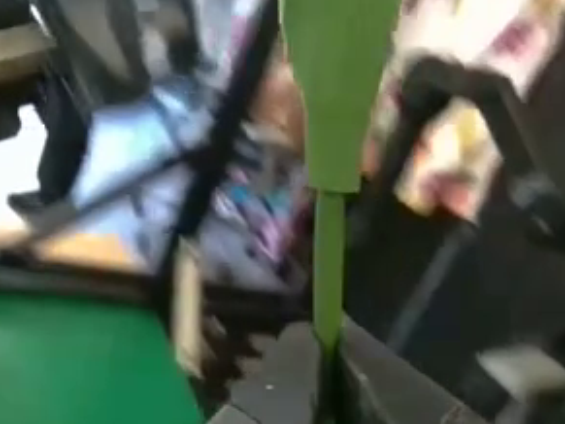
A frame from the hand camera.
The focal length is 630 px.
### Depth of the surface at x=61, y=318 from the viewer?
I'd say 27.5 in.

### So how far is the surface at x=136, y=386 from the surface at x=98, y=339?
Close to 3.2 in.

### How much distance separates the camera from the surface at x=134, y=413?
That's 24.0 in.

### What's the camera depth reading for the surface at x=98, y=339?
About 27.3 in from the camera.

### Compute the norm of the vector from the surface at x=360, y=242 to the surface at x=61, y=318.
I'd say 16.2 in.

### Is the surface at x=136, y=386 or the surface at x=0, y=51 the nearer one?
That would be the surface at x=0, y=51.

